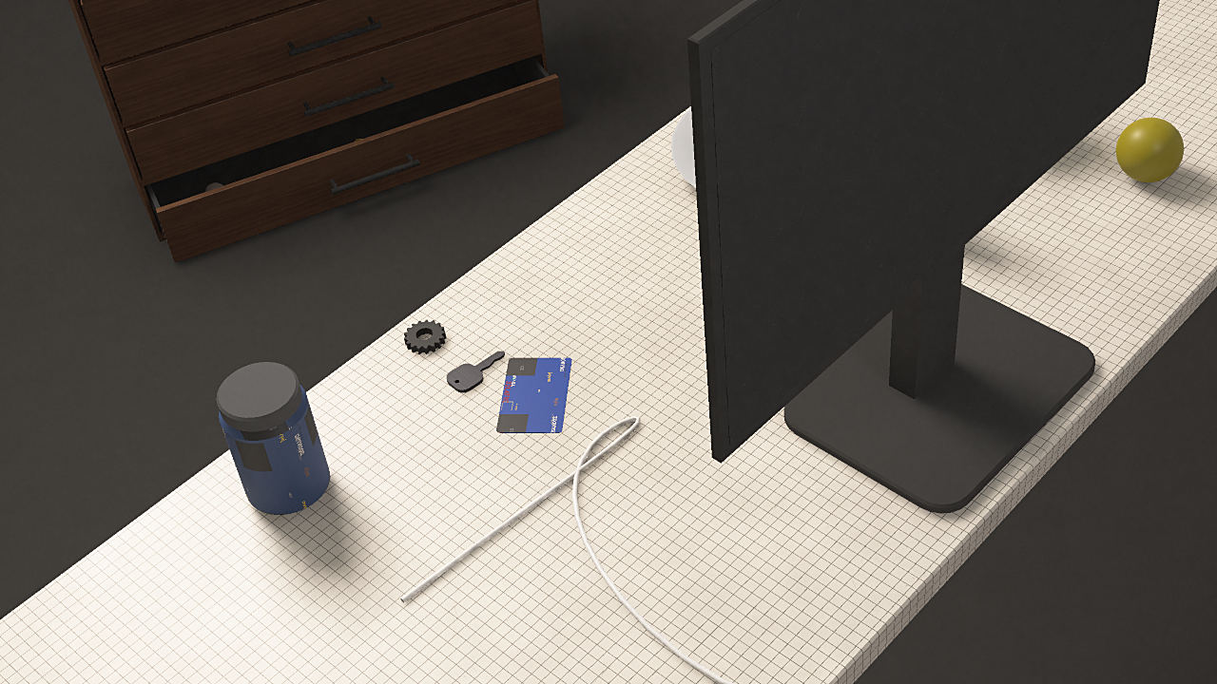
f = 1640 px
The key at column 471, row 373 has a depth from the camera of 5 ft.
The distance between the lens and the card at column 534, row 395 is 4 ft.
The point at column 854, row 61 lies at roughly 3 ft from the camera.
